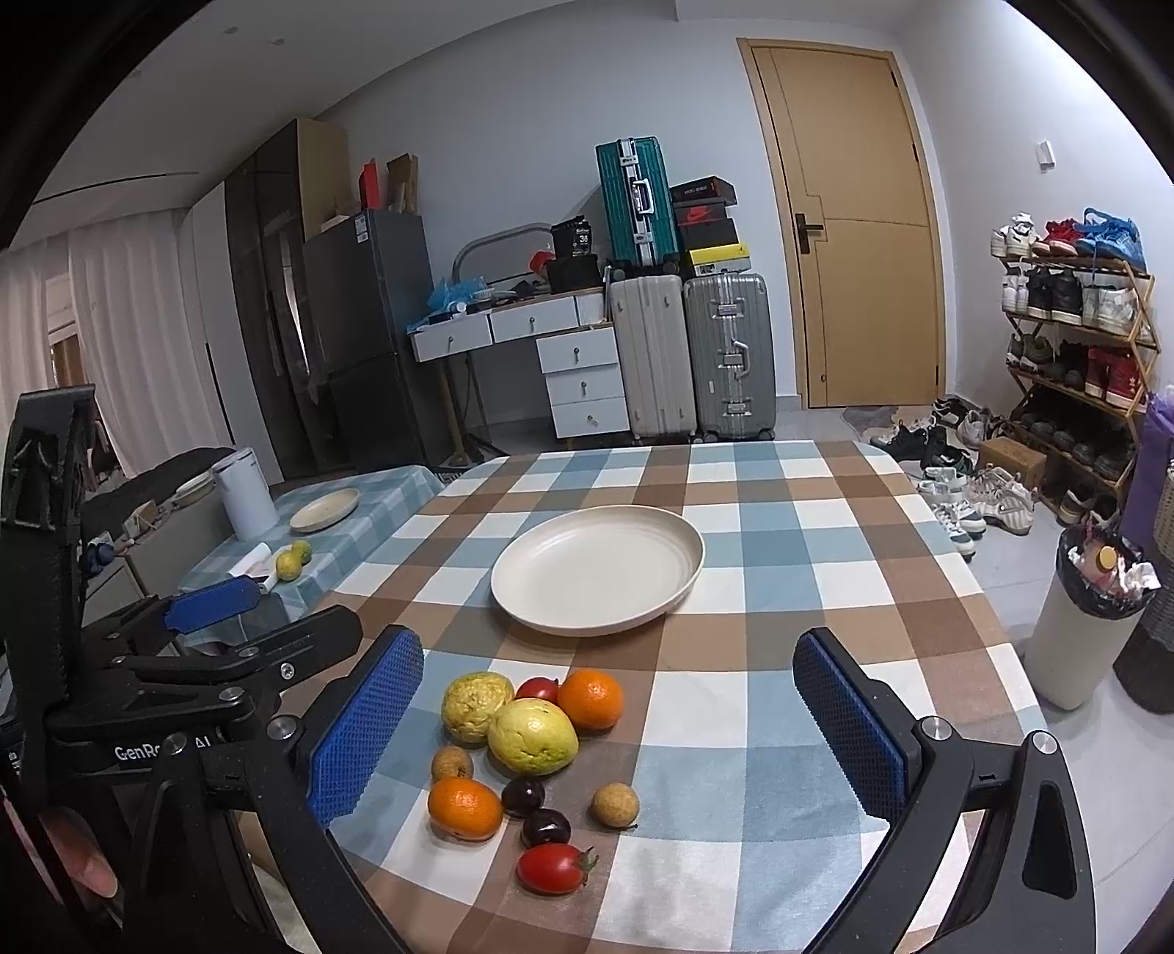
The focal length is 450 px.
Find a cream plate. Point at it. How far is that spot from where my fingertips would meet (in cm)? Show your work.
Where the fingertips would meet: pixel (611, 631), depth ≈ 12.9 cm
Cream plate: pixel (596, 571), depth ≈ 43.5 cm
Ahead = object depth - fingertip depth = 43.5 - 12.9 = 30.6 cm
Right of the fingertips ≈ -1.2 cm
Down from the fingertips ≈ 2.5 cm
Straight-line distance = √(ahead² + right² + down²) = √(30.6² + (-1.2)² + 2.5²) = 30.7 cm
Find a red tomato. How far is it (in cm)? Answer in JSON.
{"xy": [548, 869], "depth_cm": 16.6}
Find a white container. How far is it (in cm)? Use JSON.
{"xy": [242, 485], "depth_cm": 88.8}
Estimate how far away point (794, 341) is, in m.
2.16
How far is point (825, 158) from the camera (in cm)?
163.3
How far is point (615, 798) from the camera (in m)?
0.20
